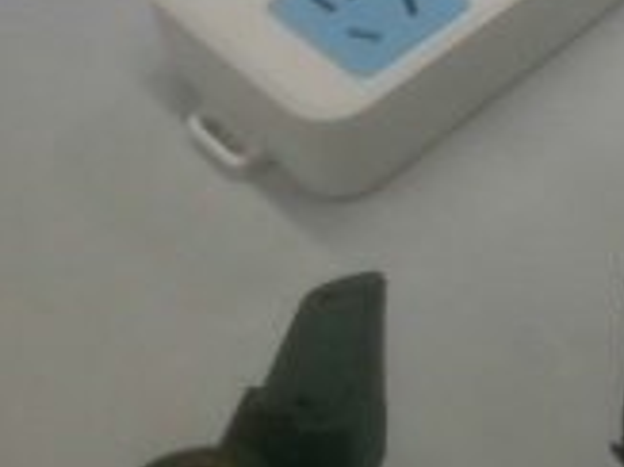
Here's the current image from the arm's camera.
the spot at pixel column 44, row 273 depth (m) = 0.20
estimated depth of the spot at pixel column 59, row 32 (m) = 0.24
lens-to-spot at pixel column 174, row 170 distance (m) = 0.21
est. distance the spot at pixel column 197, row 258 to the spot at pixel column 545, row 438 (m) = 0.09
